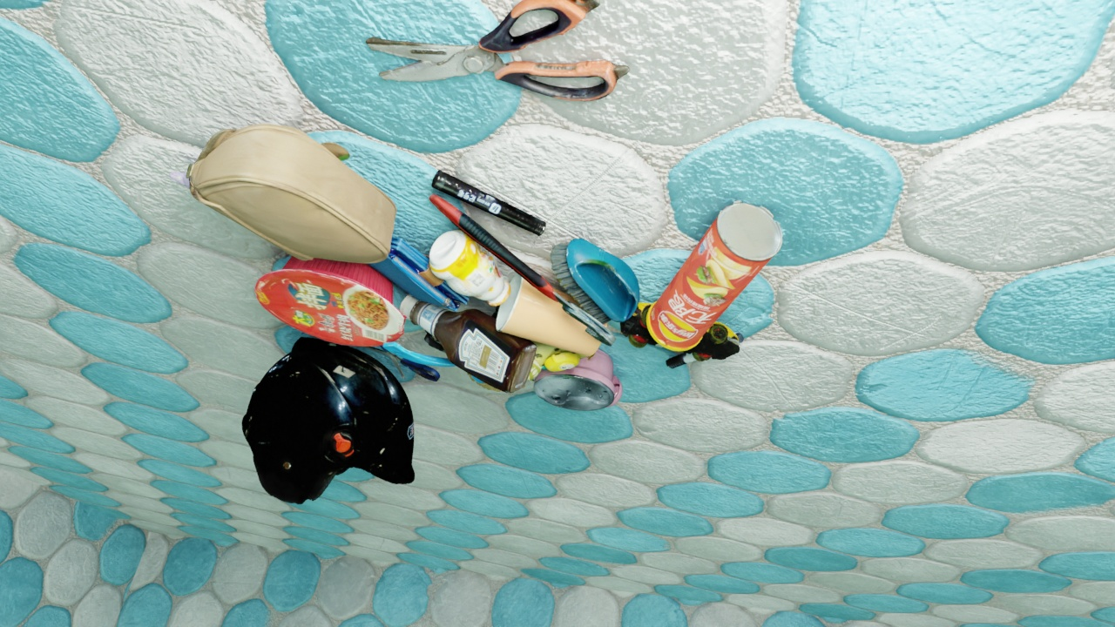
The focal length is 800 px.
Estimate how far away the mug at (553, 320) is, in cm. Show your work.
Edges: (500, 305), (598, 348)
Actual span parallel to the image plane ≈ 13.2 cm
Span in the image = √((598 − 500)² + (348 − 305)²) = 107 px
Depth = focal length × actual span / span in the image = 800 × 13.2 / 107 = 98.7 cm
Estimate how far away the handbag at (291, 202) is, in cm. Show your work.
Edges: (209, 139), (390, 247)
Actual span parallel to the image plane ≈ 21.6 cm
Span in the image = √((390 − 209)² + (247 − 139)²) = 211 px
Depth = focal length × actual span / span in the image = 800 × 21.6 / 211 = 81.9 cm
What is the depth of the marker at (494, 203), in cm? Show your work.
Edges: (433, 177), (543, 231)
Actual span parallel to the image plane ≈ 13.1 cm
Span in the image = √((543 − 433)² + (231 − 177)²) = 123 px
Depth = focal length × actual span / span in the image = 800 × 13.1 / 123 = 85.2 cm
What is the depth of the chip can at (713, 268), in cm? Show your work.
Edges: (768, 211), (654, 341)
Actual span parallel to the image plane ≈ 18.7 cm
Span in the image = √((768 − 654)² + (341 − 211)²) = 173 px
Depth = focal length × actual span / span in the image = 800 × 18.7 / 173 = 86.5 cm
